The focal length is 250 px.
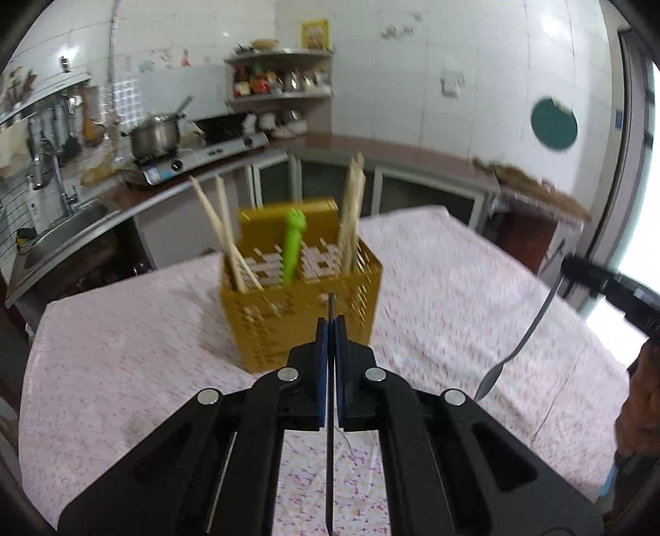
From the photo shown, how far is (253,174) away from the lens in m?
1.16

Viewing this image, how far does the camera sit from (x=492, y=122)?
1.14 metres

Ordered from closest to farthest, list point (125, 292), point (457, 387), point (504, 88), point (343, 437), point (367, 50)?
1. point (343, 437)
2. point (457, 387)
3. point (125, 292)
4. point (504, 88)
5. point (367, 50)

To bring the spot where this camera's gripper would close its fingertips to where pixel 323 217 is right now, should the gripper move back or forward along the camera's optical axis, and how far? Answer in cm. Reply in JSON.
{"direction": "forward", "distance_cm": 14.3}

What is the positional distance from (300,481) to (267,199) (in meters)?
1.33

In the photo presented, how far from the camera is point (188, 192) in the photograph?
0.93 meters

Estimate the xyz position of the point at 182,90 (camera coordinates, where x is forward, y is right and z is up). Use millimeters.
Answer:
(1072, -880, 1036)

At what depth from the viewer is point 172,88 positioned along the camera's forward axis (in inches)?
39.55

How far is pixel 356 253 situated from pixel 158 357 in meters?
0.29

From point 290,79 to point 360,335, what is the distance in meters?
1.71

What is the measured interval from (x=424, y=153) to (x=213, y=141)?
45.55 inches

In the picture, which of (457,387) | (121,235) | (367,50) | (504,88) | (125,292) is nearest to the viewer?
(457,387)

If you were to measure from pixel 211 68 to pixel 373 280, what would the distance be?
1774 mm

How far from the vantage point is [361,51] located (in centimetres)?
126.8

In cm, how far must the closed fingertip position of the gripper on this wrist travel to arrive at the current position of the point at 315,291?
9.6

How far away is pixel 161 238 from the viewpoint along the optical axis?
2.818 feet

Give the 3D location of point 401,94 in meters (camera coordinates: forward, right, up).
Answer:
(1.333, 0.466, 1.091)

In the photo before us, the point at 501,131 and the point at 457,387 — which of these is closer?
the point at 457,387

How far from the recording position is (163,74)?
0.90 meters

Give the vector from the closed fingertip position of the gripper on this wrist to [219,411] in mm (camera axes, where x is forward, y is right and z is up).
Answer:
(-70, -32, -9)

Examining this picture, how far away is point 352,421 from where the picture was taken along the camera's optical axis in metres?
0.06

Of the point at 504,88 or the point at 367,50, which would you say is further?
the point at 367,50

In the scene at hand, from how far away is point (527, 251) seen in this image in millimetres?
1056

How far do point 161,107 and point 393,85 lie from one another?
143.4 centimetres

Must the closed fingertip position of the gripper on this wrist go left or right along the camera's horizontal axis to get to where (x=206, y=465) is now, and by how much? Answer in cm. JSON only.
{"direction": "left", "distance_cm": 3.0}

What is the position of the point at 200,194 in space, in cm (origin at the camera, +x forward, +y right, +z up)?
(22.3, -12.8, 6.8)

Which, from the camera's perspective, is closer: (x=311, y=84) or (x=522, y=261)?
(x=522, y=261)
